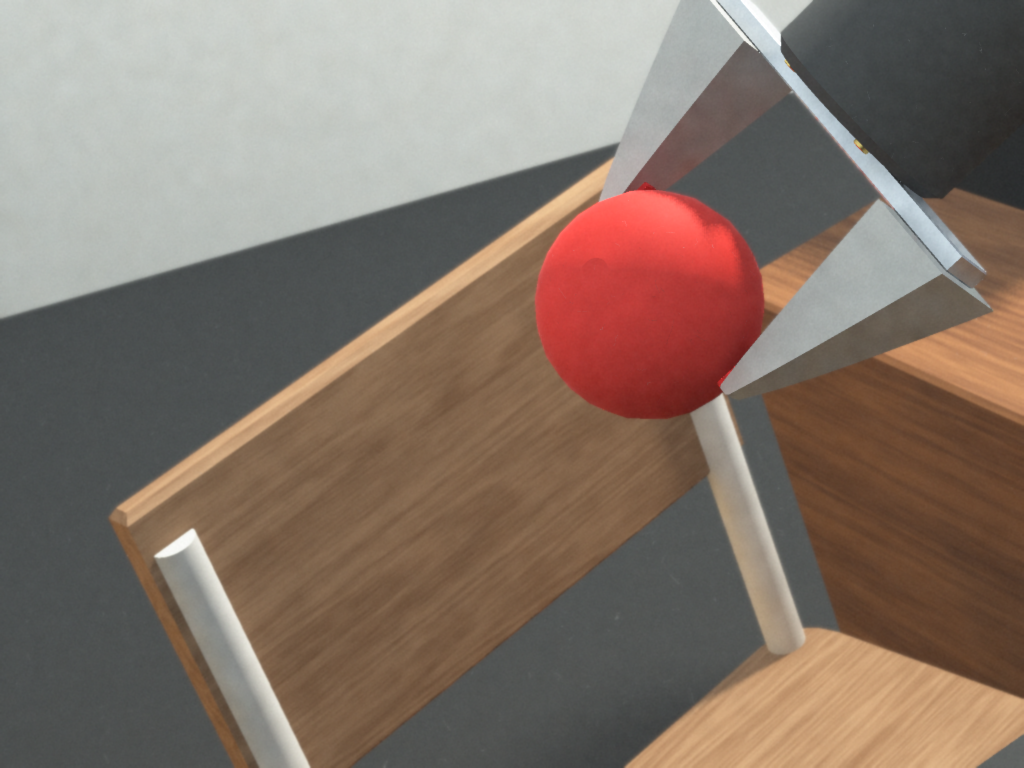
Estimate depth: the spot at (27,356). [m] Leave out the unit.
3.73

what depth is the spot at (463,510) at
[m] Leave out the unit.
1.41

Distance of the spot at (666,137) from the lens, in m? Leave out the unit.
0.63

Quick one: the spot at (32,585) or the spot at (721,653), which is farther out from the camera?
spot at (32,585)

